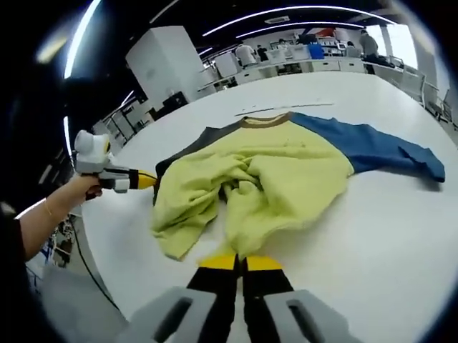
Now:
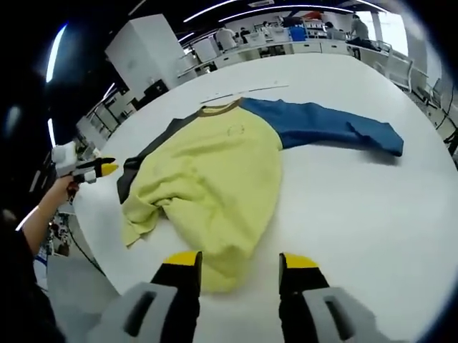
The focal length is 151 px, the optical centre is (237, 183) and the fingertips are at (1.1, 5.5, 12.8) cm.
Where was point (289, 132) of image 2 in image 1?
[357, 156]
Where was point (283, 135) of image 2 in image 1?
[351, 158]
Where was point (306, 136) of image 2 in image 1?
[373, 160]
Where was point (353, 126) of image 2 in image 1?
[406, 151]
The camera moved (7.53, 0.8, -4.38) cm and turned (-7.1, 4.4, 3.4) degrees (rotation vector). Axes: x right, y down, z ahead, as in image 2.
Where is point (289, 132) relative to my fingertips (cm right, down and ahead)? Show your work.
Match in image 1: (357, 156)
Lens distortion: too large to triangulate
Estimated depth: about 20.7 cm
Right of the camera: about 7.8 cm
Down from the camera: about -7.6 cm
From the fingertips = (right, down, depth) - fingertips = (7.8, -7.6, 20.7) - (1.1, 5.5, 12.8) = (6.7, -13.1, 7.9) cm
Would the fingertips close on that exact spot? no
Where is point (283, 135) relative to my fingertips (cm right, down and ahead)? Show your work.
Match in image 1: (351, 158)
Lens distortion: too large to triangulate
Estimated depth: about 21.1 cm
Right of the camera: about 6.8 cm
Down from the camera: about -7.2 cm
From the fingertips = (right, down, depth) - fingertips = (6.8, -7.2, 21.1) - (1.1, 5.5, 12.8) = (5.7, -12.7, 8.3) cm
Would the fingertips close on that exact spot? no
